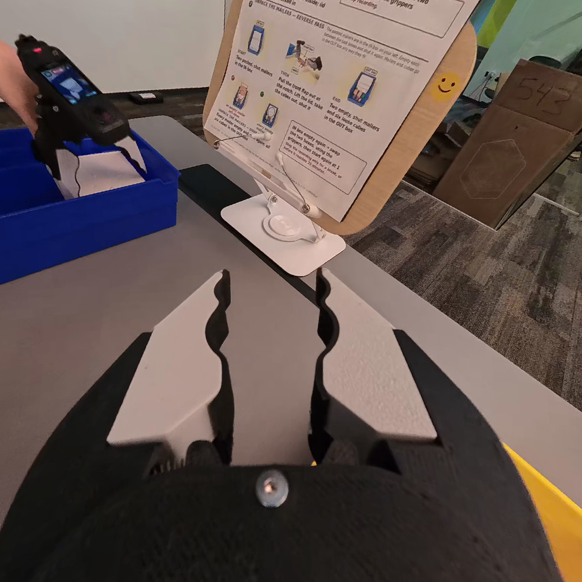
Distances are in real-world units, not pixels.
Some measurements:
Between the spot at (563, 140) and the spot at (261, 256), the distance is 2.41 metres.
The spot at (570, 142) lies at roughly 1.86 metres from the camera.
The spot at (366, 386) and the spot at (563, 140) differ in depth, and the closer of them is the spot at (366, 386).
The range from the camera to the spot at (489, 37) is 4.84 metres.
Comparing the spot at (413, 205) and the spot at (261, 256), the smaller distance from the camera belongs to the spot at (261, 256).
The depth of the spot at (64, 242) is 0.37 metres.
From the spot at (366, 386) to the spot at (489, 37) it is 7.13 metres.
